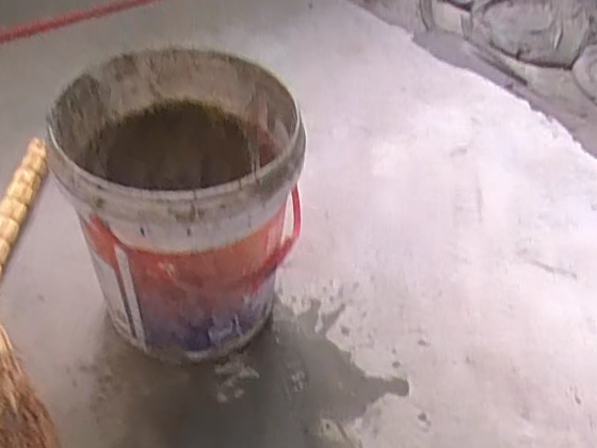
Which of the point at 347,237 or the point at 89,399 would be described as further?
the point at 347,237

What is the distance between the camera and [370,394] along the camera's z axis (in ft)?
2.956

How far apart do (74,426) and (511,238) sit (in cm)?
76.2

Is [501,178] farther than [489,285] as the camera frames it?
Yes

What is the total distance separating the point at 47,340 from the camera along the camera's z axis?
0.915 metres

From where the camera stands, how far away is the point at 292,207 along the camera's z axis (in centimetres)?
84.2

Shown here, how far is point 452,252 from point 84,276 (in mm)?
603

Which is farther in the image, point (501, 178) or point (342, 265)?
point (501, 178)

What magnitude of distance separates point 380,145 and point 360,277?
1.062 feet

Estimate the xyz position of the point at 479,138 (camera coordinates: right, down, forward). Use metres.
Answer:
(0.358, -0.170, 1.233)

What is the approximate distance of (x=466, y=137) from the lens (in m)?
1.241

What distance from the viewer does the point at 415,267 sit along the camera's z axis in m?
1.050

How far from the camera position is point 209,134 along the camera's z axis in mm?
868

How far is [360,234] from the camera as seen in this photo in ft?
3.529

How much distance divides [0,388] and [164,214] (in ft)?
1.186

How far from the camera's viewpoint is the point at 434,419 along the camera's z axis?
89.2cm

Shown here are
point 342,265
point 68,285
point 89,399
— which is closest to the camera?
point 89,399

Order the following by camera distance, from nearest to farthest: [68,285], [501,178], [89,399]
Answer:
[89,399]
[68,285]
[501,178]

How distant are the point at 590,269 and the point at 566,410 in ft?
0.902

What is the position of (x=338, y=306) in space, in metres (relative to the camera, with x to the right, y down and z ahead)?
(0.064, 0.133, 0.999)

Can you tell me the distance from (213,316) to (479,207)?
1.834 feet

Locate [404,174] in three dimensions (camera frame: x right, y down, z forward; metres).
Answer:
(0.207, -0.097, 1.214)

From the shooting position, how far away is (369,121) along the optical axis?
124.0 centimetres
